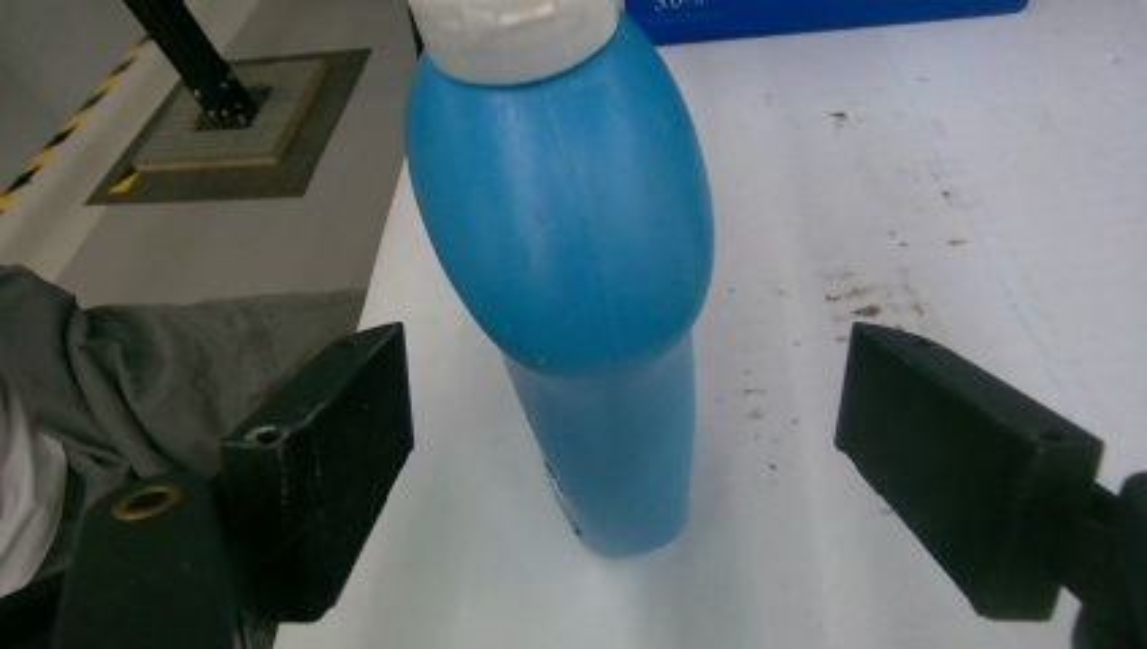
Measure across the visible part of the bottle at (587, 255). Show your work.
Real size ~ 4.3 cm
Opposite edges: (464, 297), (710, 215)
Size in pixels = sqrt((710 - 464)**2 + (297 - 215)**2) = 259 px
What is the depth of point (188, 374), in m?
0.40
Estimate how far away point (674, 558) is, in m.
0.21
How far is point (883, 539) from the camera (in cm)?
20.5
